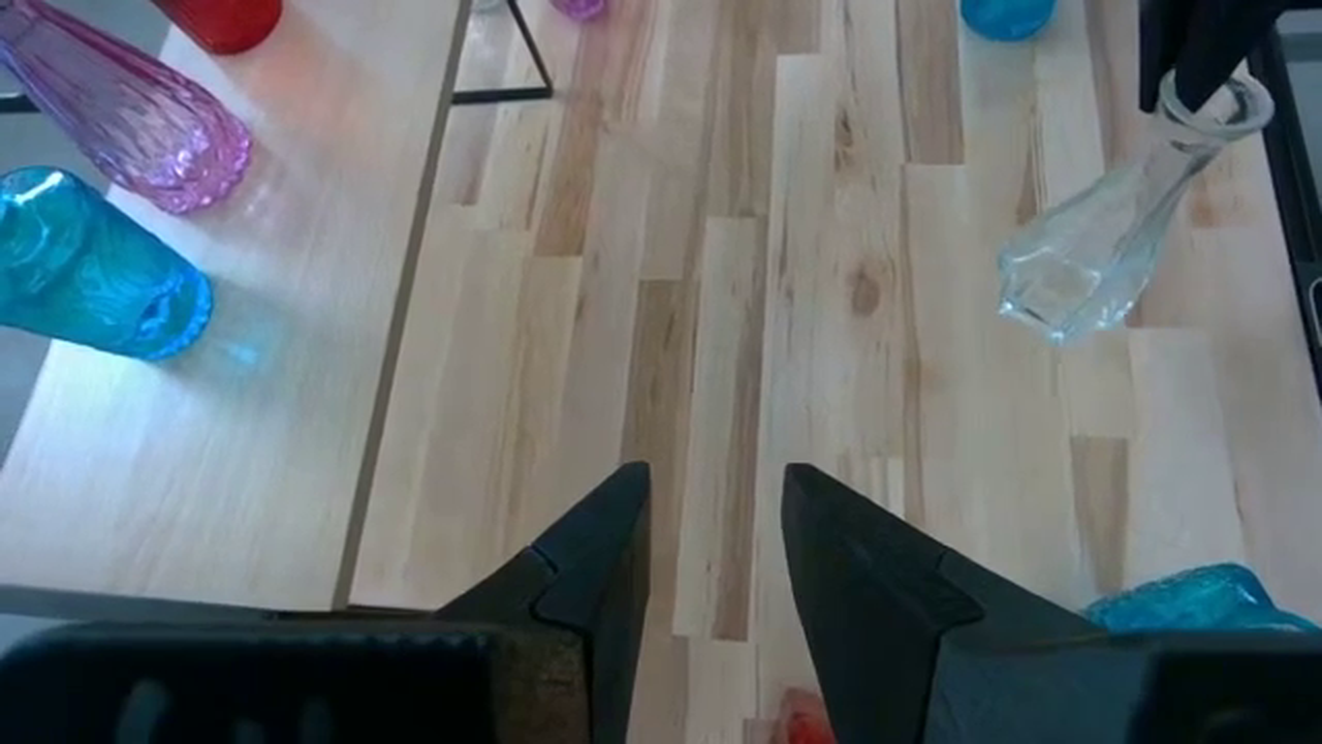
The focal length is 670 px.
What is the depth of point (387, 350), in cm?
32.0
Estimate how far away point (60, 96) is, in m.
0.31
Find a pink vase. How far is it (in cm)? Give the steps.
Pixel: (145, 120)
Edge pixels: (85, 151), (141, 52)
Size in pixels = sqrt((141 - 85)^2 + (151 - 52)^2) = 114 px
True size: about 5.6 cm
Distance from the camera = focal length * true size / size in pixels = 670 * 5.6 / 114 = 32.9 cm
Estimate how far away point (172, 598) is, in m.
0.29
